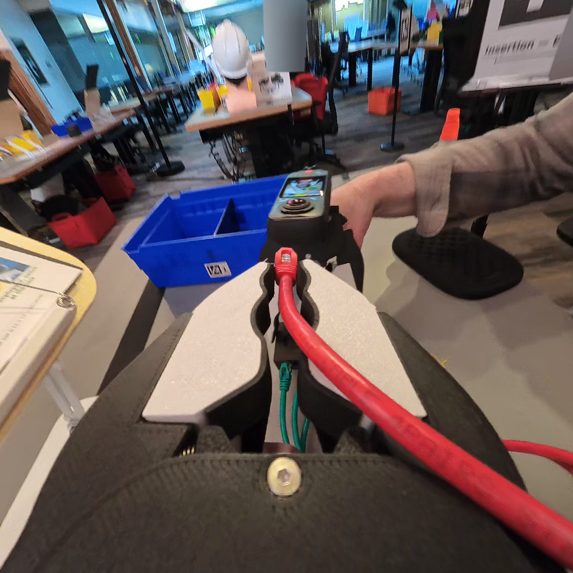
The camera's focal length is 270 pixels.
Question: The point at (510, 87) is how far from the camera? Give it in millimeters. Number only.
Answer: 542

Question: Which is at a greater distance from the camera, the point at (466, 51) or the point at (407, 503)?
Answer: point at (466, 51)

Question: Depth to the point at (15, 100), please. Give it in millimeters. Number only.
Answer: 3250

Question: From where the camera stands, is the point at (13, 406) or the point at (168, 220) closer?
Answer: point at (13, 406)

